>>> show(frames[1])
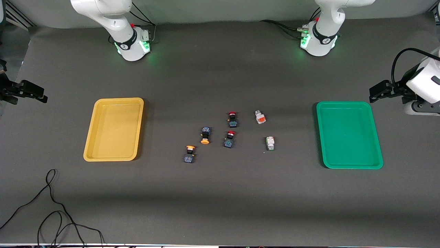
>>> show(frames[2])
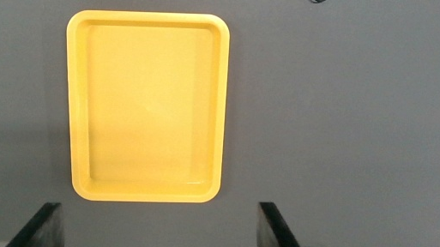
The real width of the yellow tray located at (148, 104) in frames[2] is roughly 267 mm.
